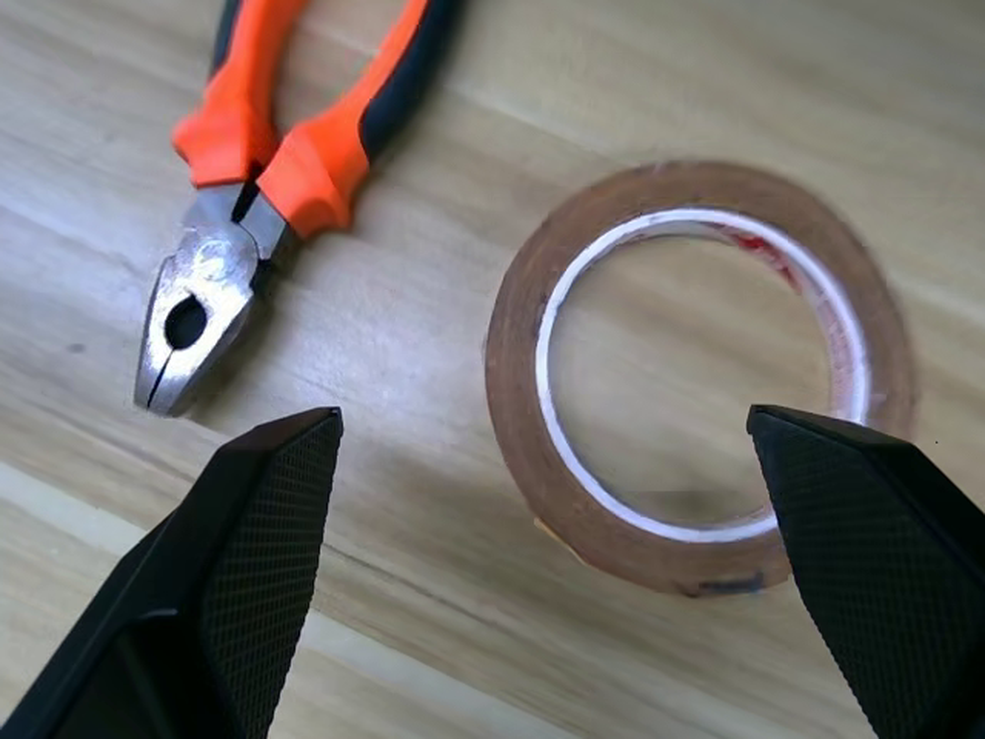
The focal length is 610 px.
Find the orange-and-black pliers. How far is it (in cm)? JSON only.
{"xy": [271, 191], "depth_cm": 13.9}
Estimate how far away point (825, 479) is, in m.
0.080
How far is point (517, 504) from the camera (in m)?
0.146
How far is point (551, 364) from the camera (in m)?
0.149
